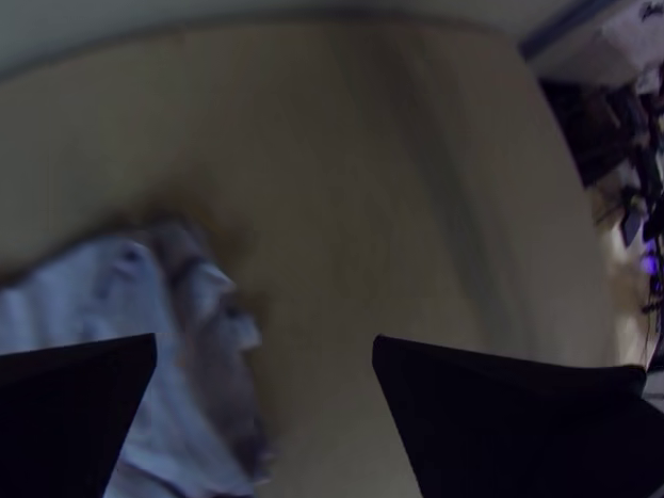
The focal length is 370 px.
Depth estimate for the surface at (33,124), please. Tell me briefly.

It's about 22.8 cm away.

Please report the distance between the lens and the surface at (496,30). Tell me briefly.

It's roughly 55.2 cm from the lens.

How far apart, point to point, are the surface at (134,291) and the surface at (308,39)? Tell me briefly.

I get 32.1 cm.

distance camera the surface at (498,87)
Tell me briefly.

The camera is 50.7 cm from the surface at (498,87).

Which lies at a shorter distance from the camera: the surface at (337,306) or the surface at (134,291)? Tell me briefly.

The surface at (134,291).

At what distance from the camera does the surface at (308,39) appear? Tell me briefly.

Estimated at 36.8 cm.

Estimate depth: the surface at (150,310). Tell me briefly.

Looks like 22.9 cm.

Taking depth into account, what's the distance between the surface at (496,30) and the surface at (150,310)? Tell me briefly.

Looks like 70.9 cm.

